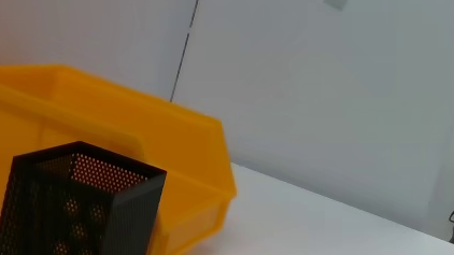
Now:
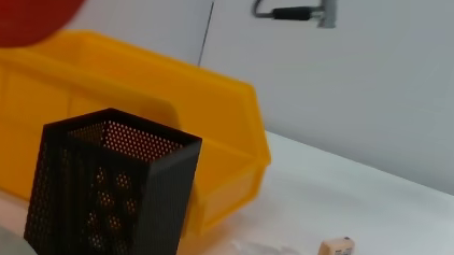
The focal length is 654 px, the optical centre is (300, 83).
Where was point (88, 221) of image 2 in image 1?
[53, 249]
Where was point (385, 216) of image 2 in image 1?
[348, 250]
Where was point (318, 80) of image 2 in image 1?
[288, 115]
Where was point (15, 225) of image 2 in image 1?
out of view
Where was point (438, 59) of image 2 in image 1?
[403, 97]
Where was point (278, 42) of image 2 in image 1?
[249, 78]
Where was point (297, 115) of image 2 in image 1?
[266, 149]
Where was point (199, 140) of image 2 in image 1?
[164, 173]
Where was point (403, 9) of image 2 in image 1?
[370, 48]
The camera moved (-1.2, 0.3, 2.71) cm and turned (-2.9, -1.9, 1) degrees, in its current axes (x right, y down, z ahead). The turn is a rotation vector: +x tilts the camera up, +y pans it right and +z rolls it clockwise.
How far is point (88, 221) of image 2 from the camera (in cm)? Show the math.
Same point in image 1: (53, 249)
Lens distortion: small
With the camera's turn undone = (53, 249) rotated by (2.9, 1.9, -1) degrees = (83, 216)
Shift in x = 83 − 88 = -5 px, too small to triangulate
Depth ≈ 38.3 cm
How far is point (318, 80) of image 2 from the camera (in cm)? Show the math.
Same point in image 1: (288, 115)
Lens distortion: small
With the camera's turn undone = (288, 115) rotated by (2.9, 1.9, -1) degrees = (310, 82)
Shift in x = 310 − 318 = -8 px, too small to triangulate
Depth ≈ 90.0 cm
